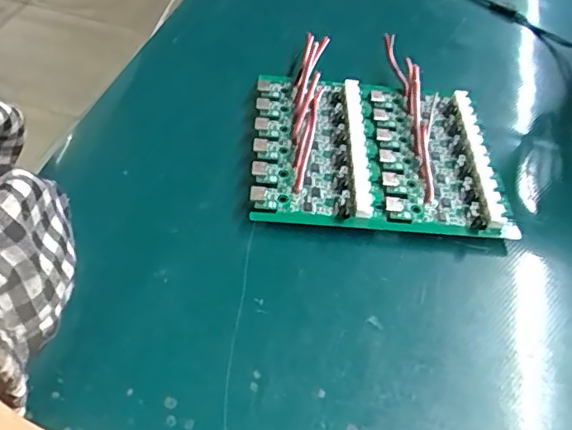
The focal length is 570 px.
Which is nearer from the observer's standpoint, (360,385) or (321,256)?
(360,385)

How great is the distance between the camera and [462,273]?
256mm

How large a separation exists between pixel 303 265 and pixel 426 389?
0.236ft

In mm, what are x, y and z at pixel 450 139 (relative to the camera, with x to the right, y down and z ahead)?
(86, -40, 297)

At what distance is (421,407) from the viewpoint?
0.703ft

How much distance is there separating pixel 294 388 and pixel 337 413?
0.72 inches

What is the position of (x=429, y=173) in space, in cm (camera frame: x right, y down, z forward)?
(7.1, -2.1, 27.9)

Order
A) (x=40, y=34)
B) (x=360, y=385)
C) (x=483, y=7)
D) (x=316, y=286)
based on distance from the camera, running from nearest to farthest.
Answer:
1. (x=360, y=385)
2. (x=316, y=286)
3. (x=483, y=7)
4. (x=40, y=34)

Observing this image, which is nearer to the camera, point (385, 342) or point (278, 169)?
point (385, 342)

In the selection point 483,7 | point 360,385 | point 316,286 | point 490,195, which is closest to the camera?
point 360,385

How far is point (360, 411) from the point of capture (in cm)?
21.1

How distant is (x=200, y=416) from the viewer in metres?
0.204

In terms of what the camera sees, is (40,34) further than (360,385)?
Yes

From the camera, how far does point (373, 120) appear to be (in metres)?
0.304

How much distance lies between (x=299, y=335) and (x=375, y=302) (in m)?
0.037

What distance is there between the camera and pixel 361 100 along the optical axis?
31.1 centimetres

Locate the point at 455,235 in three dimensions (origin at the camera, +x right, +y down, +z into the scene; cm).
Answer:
(7.8, 0.9, 26.2)

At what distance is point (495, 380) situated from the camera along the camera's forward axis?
22.2 centimetres

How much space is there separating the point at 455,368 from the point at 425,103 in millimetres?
156

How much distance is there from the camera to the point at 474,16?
15.79 inches

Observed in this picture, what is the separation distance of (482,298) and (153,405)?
144 mm

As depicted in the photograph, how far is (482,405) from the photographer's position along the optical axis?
216 millimetres

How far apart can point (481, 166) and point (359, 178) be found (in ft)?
0.211
